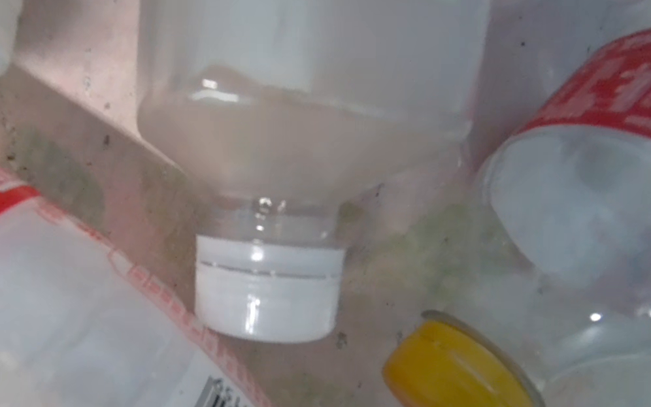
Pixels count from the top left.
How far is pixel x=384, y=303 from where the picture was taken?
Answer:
Close to 14.0 centimeters.
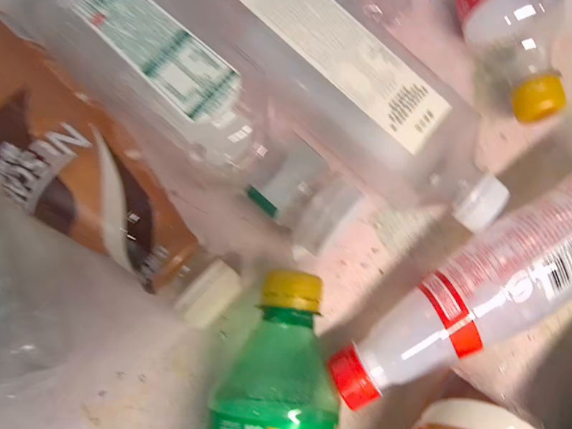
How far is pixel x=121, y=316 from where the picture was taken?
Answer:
Close to 28.3 centimeters.
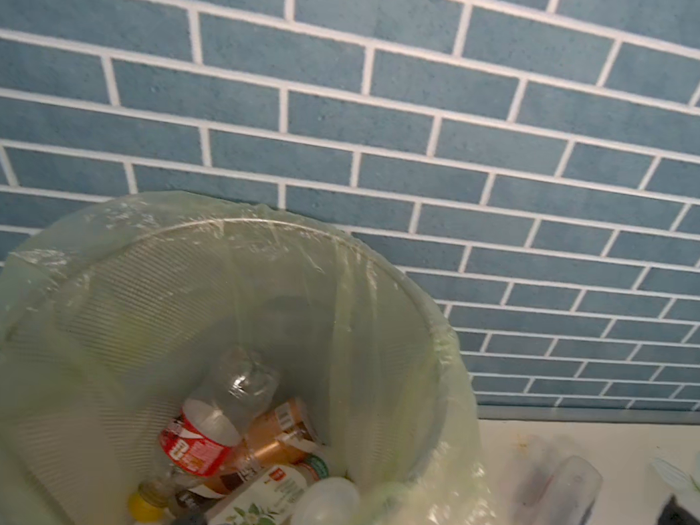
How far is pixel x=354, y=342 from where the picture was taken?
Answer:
Close to 41.3 centimeters.
